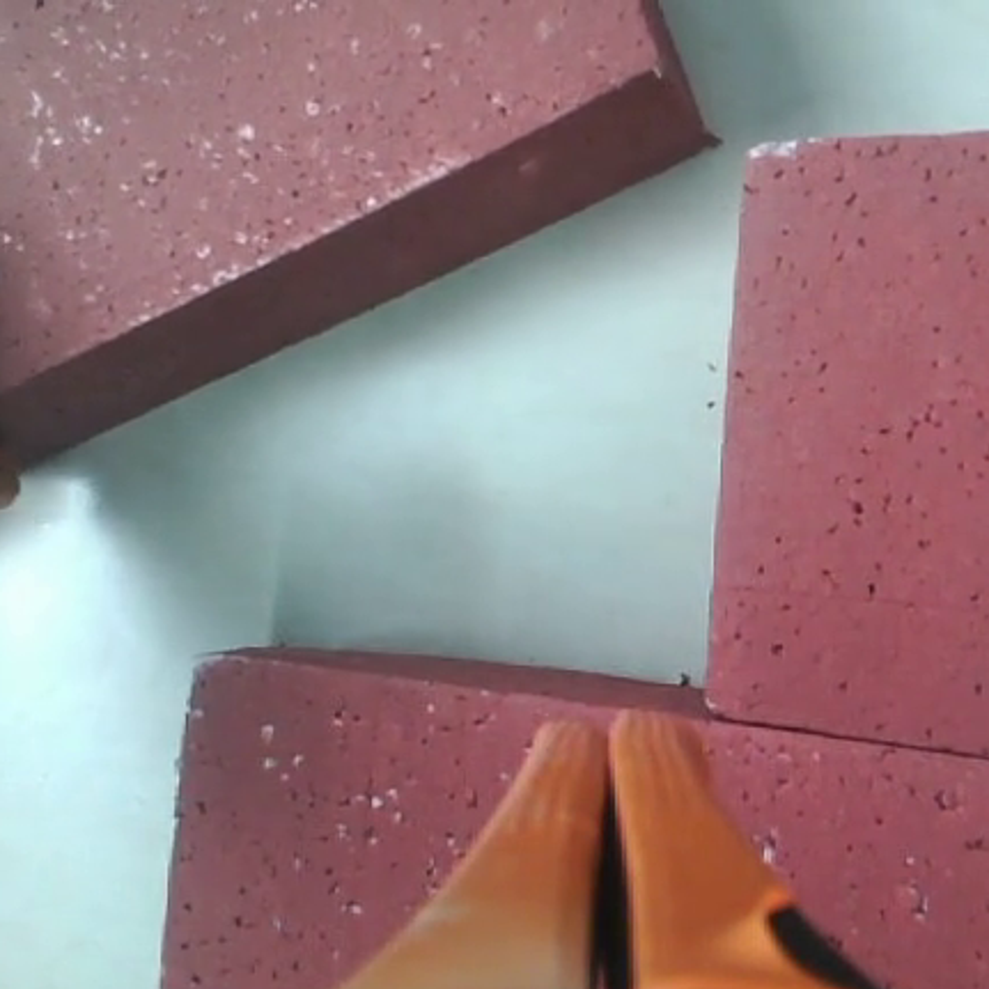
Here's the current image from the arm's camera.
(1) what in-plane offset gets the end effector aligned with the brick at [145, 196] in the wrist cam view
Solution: Left by 11.5 centimetres; up by 4.4 centimetres
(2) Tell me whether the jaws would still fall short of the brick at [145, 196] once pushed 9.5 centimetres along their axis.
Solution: Yep
